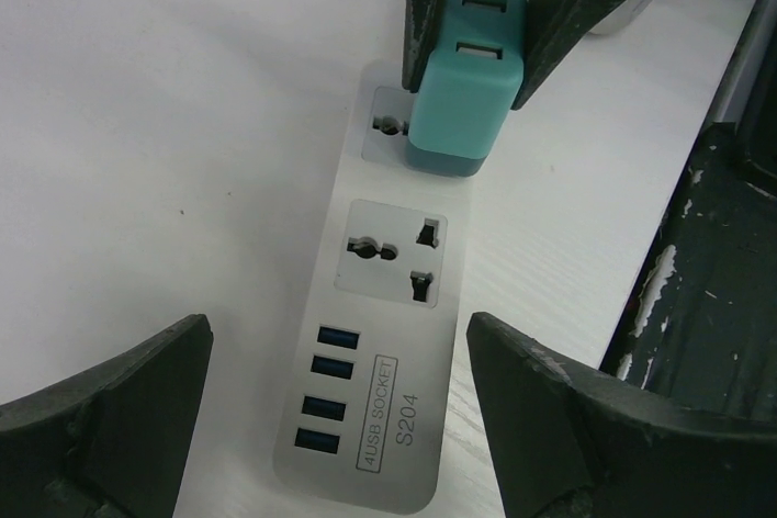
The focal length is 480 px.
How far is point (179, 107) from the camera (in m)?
0.211
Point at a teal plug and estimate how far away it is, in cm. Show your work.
Location: (472, 79)
Edge pixels: (425, 70), (514, 98)
Apparent span = √((514 − 425)² + (98 − 70)²) = 93 px
Real span ≈ 2.5 cm
Distance = focal length × real span / apparent span = 480 × 2.5 / 93 = 12.9 cm
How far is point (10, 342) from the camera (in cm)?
17.1
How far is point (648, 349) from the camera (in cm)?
18.5
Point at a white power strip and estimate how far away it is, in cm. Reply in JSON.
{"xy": [362, 423], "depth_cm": 14.1}
